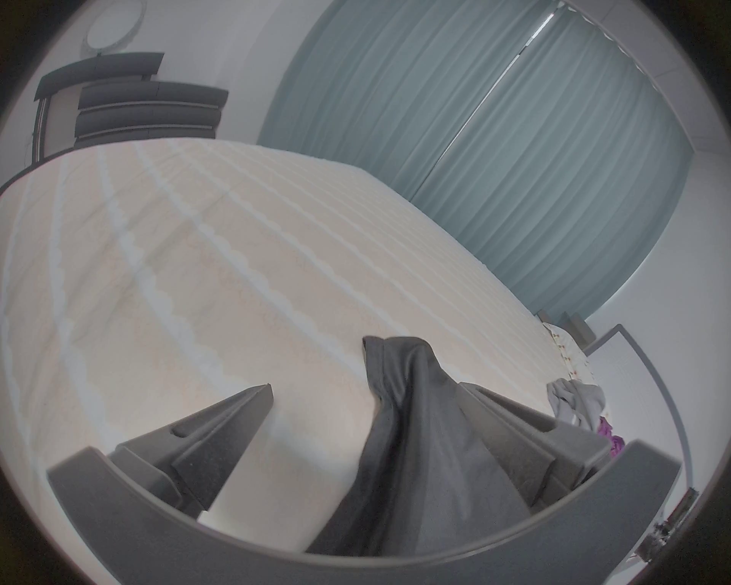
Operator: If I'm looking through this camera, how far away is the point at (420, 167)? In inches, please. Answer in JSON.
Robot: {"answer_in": 46.3}
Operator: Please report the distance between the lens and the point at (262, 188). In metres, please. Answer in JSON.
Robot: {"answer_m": 0.280}
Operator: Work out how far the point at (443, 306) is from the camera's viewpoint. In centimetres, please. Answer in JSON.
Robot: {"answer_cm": 32.2}
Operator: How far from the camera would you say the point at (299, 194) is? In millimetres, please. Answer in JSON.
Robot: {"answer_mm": 334}
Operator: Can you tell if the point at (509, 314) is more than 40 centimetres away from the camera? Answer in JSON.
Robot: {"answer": true}
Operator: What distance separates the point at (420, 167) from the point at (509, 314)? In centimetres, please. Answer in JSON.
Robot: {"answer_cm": 110.2}
